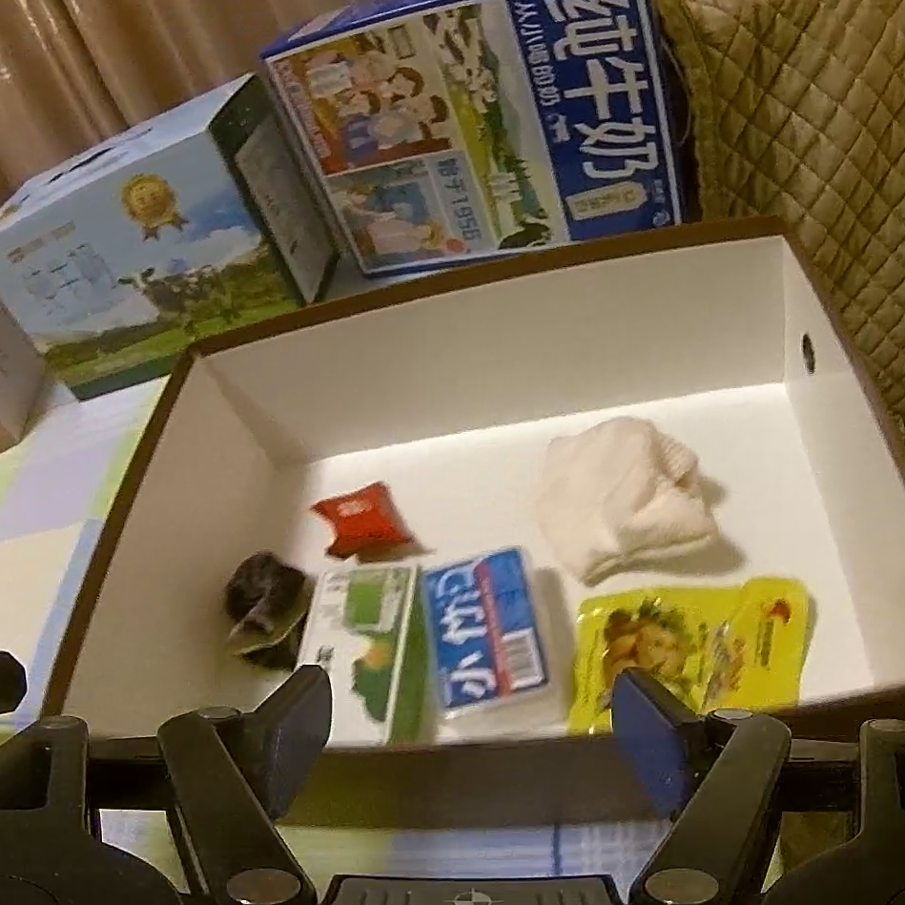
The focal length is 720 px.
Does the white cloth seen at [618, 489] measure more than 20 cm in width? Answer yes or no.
no

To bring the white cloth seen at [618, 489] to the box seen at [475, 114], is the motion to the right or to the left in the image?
left

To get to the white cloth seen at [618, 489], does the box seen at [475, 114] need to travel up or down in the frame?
down

